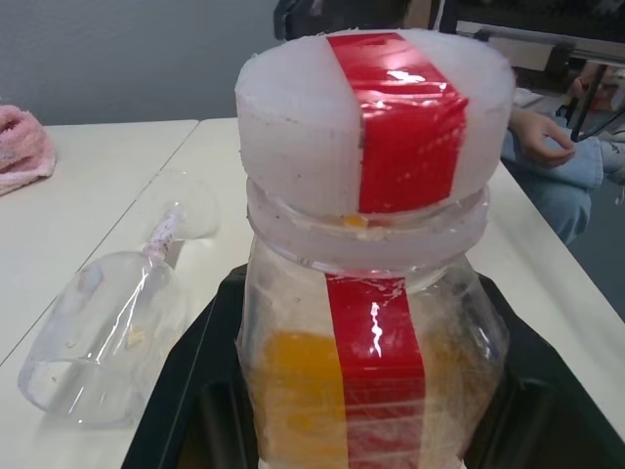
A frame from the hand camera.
Looking at point x=588, y=204 and point x=386, y=38, what sits nearer the lens is point x=386, y=38.
The estimated depth of point x=539, y=303 from the camera is 26.5 centimeters.
Relative to the camera, point x=255, y=422 sits at a depth of 6.4 centimeters.
Between point x=87, y=285 and point x=181, y=276, the one lying at greater depth is point x=181, y=276.
Seen from the camera, point x=63, y=331 lies at a depth of 17.9 centimeters.
